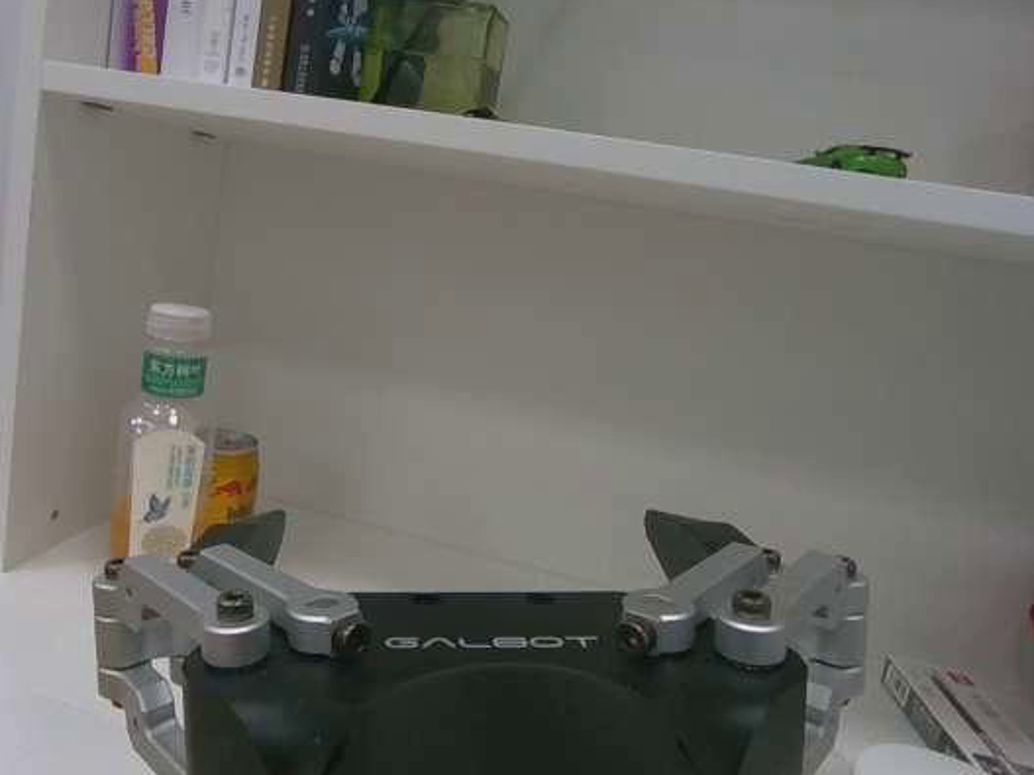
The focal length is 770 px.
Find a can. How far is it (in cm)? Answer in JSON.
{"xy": [230, 499], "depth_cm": 59.1}
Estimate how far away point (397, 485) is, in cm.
70.6
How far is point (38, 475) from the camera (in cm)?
54.8
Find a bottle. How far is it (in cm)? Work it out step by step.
Pixel: (163, 430)
Edge pixels: (120, 428), (210, 435)
Size in pixels = sqrt((210 - 120)^2 + (435 - 428)^2) = 90 px
Actual size: about 5.7 cm
Depth = focal length * actual size / size in pixels = 770 * 5.7 / 90 = 48.8 cm
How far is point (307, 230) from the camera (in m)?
0.70
